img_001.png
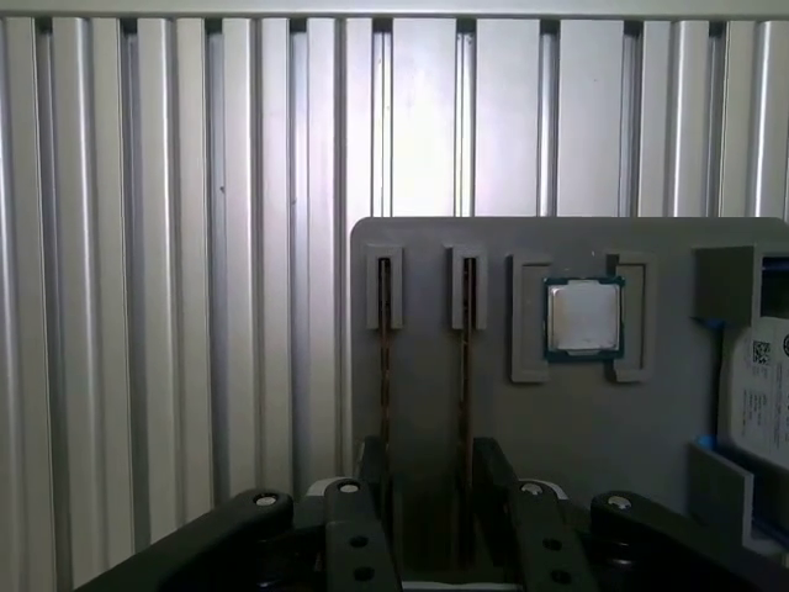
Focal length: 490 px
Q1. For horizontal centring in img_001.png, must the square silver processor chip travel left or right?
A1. left

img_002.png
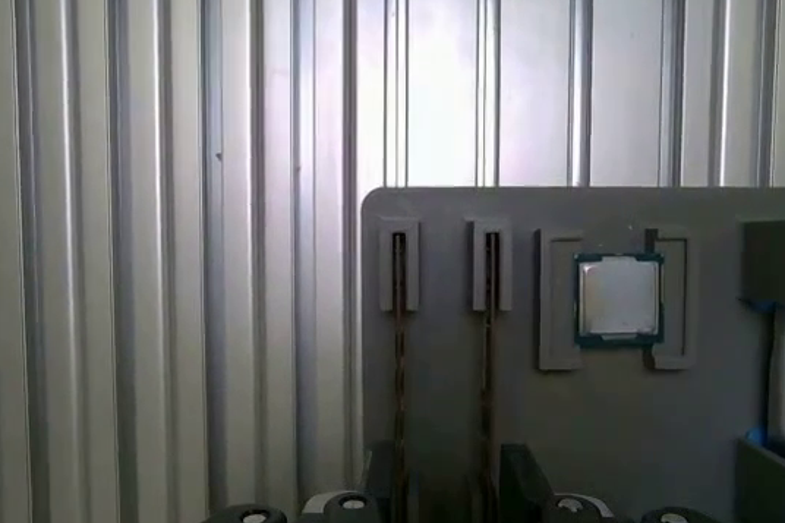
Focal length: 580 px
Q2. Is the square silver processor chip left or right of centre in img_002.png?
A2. right

